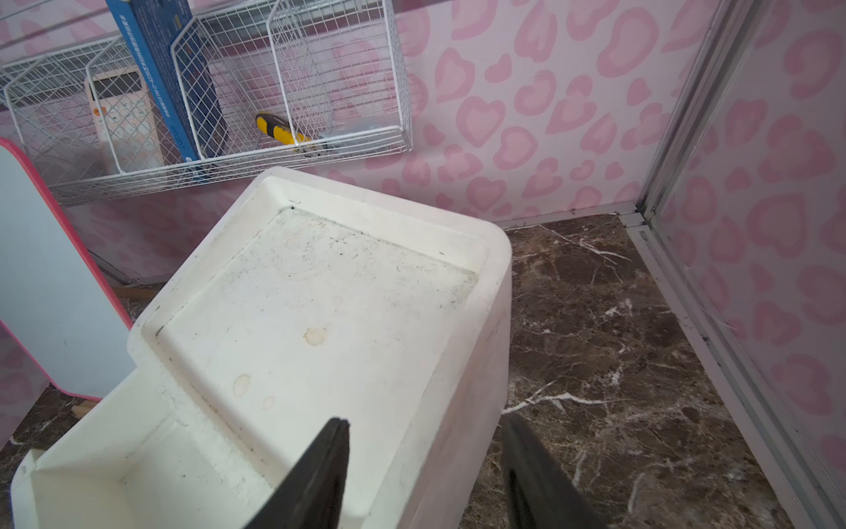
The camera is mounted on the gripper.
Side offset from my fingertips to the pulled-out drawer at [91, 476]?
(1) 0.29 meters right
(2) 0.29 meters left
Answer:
(2)
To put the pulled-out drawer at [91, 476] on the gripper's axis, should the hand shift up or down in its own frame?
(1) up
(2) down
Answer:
(2)
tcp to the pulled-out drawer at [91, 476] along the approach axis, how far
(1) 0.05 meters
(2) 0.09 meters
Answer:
(2)
